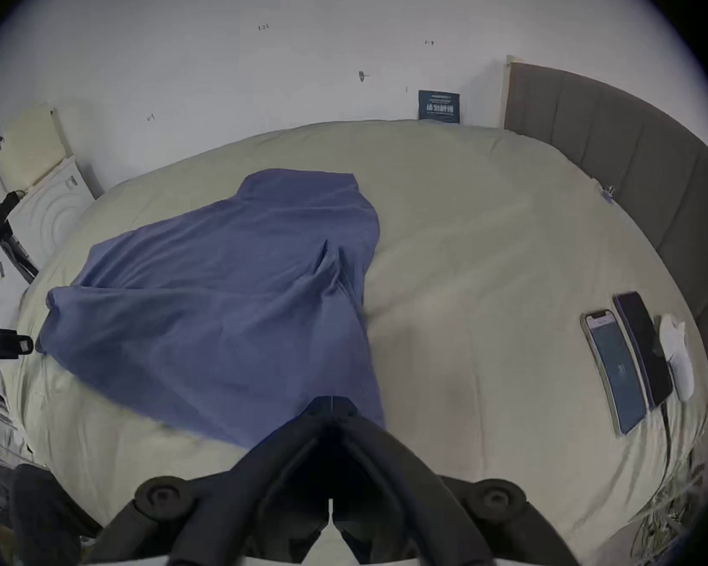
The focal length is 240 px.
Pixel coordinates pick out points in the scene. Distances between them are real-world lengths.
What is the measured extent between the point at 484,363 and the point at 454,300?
67 millimetres

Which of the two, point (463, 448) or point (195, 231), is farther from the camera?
point (195, 231)

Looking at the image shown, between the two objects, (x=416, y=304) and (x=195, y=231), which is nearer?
(x=416, y=304)

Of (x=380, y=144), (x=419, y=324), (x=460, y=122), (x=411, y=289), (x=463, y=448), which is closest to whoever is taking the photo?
(x=463, y=448)

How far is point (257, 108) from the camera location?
76.9 cm

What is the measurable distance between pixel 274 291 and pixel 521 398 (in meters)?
0.242

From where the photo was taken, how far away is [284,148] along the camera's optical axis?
1.917 ft

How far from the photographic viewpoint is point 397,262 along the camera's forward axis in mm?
255

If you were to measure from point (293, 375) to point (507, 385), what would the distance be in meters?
0.176

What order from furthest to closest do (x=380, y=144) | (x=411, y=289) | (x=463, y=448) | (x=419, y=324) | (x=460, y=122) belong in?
1. (x=460, y=122)
2. (x=380, y=144)
3. (x=411, y=289)
4. (x=419, y=324)
5. (x=463, y=448)

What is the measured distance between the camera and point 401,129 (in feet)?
2.116

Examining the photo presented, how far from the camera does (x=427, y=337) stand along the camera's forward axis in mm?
199

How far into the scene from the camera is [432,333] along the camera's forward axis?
7.90 inches

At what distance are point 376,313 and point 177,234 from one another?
1.078 ft

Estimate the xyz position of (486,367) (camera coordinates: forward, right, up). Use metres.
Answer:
(0.177, 0.112, -0.069)

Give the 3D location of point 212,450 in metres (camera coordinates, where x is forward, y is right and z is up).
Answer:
(0.139, -0.111, -0.134)

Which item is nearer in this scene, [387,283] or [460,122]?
[387,283]

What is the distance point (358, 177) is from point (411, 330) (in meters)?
0.296

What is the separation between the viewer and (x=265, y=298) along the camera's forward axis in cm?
21.1

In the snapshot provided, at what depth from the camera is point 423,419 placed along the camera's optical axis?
157 mm

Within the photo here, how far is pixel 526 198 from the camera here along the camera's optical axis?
32.6cm

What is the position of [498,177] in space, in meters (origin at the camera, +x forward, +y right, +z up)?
(0.378, 0.274, 0.199)

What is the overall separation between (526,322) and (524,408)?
0.275 feet
